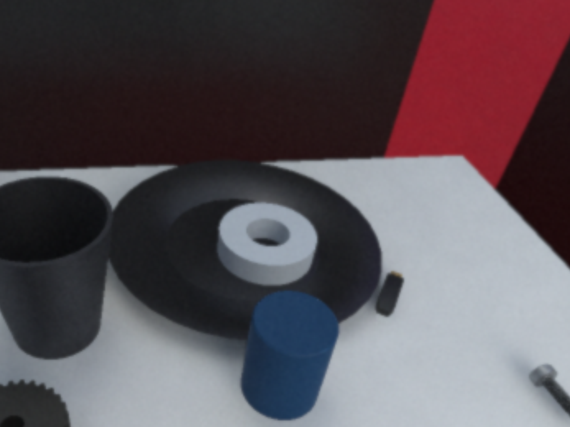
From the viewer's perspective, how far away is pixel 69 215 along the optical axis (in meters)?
0.32

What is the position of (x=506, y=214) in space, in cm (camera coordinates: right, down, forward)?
(19.0, 0.2, 51.3)

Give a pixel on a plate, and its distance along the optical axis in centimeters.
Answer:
[186,243], 41.0 centimeters

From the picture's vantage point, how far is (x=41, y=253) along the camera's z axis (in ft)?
1.09

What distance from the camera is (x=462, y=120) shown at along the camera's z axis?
2494mm

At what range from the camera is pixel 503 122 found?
253.3 centimetres

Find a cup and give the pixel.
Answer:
(35, 232)

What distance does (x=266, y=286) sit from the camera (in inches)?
15.26

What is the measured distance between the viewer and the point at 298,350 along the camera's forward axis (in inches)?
10.90

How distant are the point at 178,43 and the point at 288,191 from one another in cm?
22.9

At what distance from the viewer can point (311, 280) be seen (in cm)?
40.0

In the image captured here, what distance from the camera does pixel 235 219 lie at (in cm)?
41.2

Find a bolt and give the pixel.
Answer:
(557, 391)

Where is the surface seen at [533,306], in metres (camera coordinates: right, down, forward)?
(0.175, 0.067, 0.422)

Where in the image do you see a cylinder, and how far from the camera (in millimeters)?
(288, 353), 275 millimeters

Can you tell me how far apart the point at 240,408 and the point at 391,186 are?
0.28 meters

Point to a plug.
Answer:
(390, 294)

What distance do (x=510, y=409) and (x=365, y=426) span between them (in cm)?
9.1
